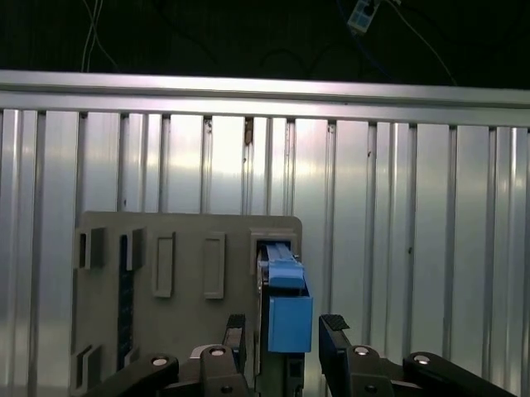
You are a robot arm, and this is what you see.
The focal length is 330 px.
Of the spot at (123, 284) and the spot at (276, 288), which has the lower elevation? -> the spot at (123, 284)
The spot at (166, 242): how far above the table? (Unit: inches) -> about 0.7 in
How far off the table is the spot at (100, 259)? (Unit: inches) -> about 0.6 in
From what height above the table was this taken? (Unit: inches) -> about 12.5 in
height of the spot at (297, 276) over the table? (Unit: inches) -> about 6.5 in
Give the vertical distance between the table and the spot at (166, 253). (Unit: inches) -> about 0.7 in
